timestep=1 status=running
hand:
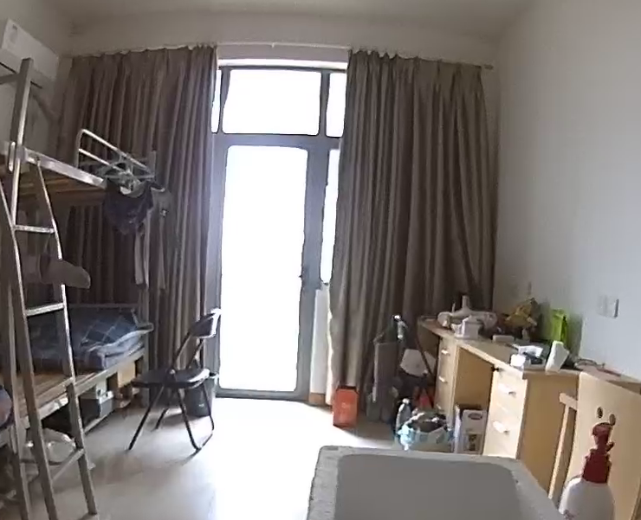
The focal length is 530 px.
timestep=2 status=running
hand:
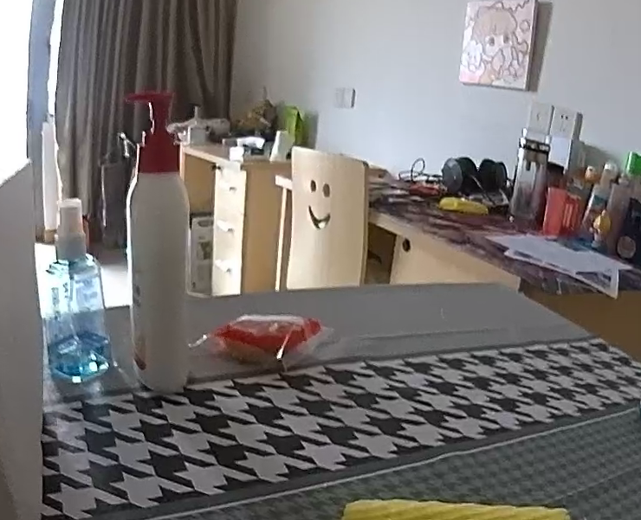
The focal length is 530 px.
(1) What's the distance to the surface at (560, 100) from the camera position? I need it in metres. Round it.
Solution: 1.3 metres.
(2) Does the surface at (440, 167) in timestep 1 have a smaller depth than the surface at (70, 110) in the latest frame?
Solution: No.
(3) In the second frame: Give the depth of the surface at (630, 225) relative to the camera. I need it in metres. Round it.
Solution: 1.1 metres.
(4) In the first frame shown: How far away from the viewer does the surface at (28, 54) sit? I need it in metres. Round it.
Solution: 3.1 metres.
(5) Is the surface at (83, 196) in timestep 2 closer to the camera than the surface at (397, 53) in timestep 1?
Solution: Yes.
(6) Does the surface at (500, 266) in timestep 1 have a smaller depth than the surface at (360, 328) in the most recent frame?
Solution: No.
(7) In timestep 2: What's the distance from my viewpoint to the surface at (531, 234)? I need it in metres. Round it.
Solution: 1.1 metres.
